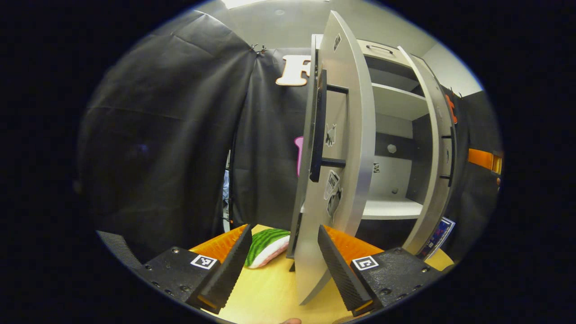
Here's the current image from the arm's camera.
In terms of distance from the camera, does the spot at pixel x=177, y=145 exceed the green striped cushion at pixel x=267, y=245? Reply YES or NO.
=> NO
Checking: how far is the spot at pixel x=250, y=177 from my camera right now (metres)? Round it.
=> 0.76 metres
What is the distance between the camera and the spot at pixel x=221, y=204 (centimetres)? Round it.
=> 70 centimetres
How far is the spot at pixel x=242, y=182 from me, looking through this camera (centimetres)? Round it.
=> 75 centimetres
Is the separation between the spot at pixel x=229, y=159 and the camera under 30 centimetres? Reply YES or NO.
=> NO
